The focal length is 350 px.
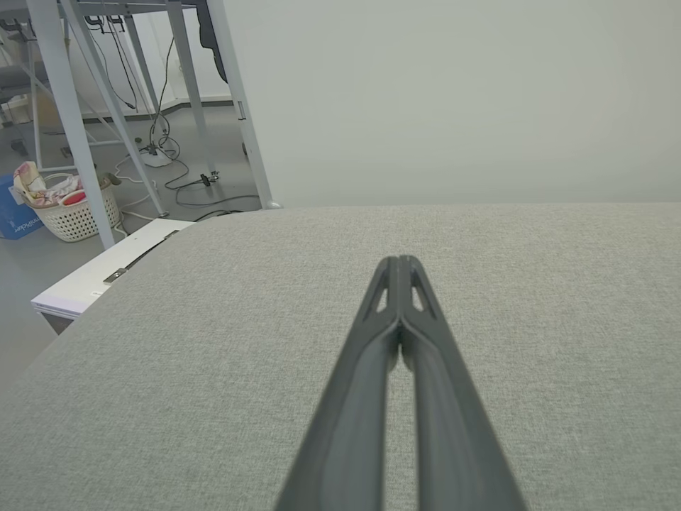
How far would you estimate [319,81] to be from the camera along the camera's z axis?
0.612 meters

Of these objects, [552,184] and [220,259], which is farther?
[552,184]

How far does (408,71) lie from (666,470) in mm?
589

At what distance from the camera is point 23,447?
25.3cm

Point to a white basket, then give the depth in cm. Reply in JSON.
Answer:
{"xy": [78, 213], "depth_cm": 129.1}

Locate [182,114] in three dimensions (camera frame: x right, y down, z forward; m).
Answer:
(-1.243, -1.127, 2.872)

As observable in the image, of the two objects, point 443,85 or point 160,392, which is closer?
point 160,392

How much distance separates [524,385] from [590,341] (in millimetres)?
67

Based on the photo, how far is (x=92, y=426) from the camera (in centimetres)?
25.7

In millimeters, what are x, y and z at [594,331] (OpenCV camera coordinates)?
(191, 58, 239)

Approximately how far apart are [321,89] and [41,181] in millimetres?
1270

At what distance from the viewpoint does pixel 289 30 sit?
57.6 cm

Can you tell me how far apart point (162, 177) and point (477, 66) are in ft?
5.460

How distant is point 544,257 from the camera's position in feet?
1.036

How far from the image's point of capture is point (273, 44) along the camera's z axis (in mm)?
596

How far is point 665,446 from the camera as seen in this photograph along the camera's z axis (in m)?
0.173

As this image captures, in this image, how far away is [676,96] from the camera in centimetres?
46.6

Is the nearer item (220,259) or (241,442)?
(241,442)
